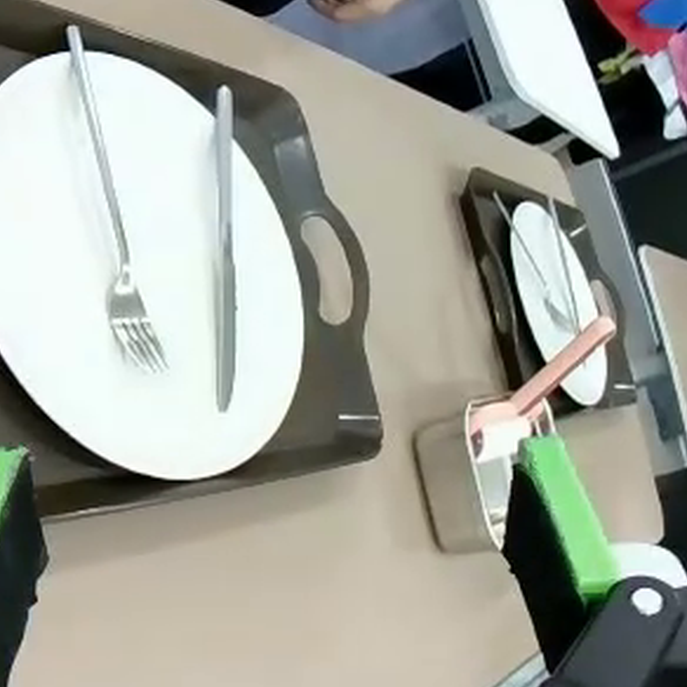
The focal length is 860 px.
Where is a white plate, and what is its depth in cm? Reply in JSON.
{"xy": [36, 234], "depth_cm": 43.4}
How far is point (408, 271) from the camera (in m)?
0.75
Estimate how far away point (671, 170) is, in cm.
445.5
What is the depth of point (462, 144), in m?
0.96
